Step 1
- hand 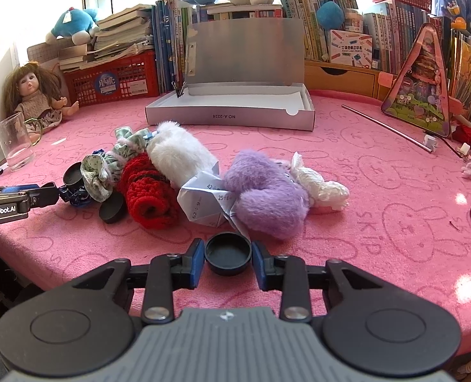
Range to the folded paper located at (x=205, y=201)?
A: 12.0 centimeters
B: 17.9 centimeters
B
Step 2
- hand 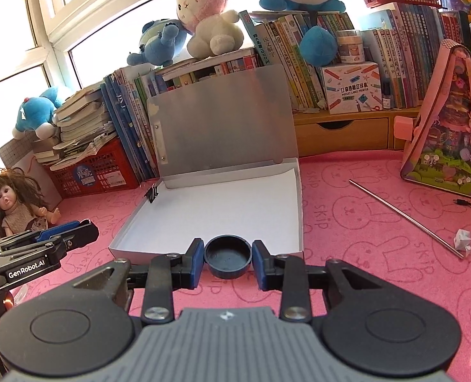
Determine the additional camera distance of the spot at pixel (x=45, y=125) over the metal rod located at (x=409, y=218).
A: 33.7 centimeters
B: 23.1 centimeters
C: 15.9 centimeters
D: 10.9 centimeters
B
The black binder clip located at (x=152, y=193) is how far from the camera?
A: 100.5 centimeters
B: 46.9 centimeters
B
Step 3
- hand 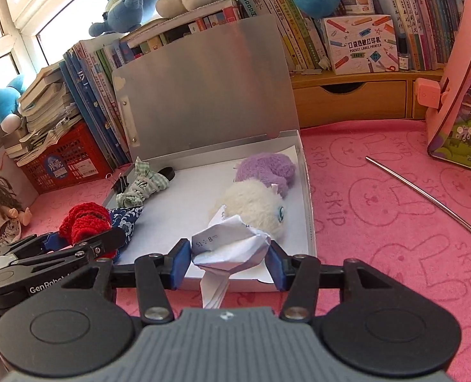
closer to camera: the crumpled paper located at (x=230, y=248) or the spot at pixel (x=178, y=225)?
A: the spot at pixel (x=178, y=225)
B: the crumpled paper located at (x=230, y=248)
B
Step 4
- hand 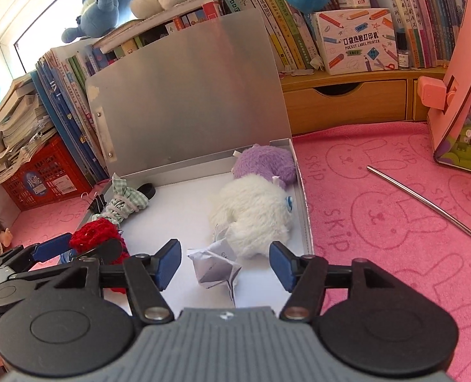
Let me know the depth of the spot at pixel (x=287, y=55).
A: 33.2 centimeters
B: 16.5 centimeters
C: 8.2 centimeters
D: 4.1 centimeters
A
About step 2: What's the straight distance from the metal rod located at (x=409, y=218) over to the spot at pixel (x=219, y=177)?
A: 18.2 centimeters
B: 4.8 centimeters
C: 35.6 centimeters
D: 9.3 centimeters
C
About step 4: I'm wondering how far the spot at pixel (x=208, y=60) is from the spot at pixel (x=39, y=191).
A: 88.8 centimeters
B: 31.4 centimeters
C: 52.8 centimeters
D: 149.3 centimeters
C
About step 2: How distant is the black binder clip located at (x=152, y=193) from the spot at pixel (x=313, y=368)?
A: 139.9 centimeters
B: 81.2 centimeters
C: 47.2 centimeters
C
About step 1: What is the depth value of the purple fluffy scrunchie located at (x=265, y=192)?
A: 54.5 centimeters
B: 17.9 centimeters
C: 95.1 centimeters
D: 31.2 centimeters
B
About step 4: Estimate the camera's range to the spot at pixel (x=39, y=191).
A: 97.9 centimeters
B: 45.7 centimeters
B
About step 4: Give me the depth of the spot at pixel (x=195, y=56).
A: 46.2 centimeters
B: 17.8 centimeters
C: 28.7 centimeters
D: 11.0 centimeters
C
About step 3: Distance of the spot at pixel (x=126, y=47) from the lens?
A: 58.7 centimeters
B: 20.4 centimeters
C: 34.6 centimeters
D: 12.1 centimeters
C
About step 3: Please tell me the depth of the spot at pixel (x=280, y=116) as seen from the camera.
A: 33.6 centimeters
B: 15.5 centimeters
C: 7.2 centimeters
A
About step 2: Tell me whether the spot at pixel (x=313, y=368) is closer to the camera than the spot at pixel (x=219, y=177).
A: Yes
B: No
A
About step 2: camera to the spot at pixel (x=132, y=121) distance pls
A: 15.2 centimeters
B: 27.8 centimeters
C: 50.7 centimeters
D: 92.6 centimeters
C
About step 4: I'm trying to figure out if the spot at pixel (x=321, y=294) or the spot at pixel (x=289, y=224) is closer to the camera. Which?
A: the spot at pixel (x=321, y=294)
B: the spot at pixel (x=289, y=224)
A
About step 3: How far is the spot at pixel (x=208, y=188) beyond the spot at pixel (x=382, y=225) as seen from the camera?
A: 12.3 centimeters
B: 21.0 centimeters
A
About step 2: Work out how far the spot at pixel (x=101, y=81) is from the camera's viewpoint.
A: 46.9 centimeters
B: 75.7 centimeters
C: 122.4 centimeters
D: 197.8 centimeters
A
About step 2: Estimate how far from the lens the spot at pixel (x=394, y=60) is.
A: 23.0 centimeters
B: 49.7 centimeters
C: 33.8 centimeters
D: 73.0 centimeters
C
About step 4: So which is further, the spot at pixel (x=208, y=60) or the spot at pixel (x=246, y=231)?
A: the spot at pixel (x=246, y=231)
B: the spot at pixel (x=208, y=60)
B
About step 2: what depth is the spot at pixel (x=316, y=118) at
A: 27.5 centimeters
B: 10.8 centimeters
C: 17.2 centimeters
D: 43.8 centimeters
D
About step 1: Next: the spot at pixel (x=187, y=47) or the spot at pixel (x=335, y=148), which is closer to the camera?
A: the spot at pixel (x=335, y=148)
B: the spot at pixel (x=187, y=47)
A
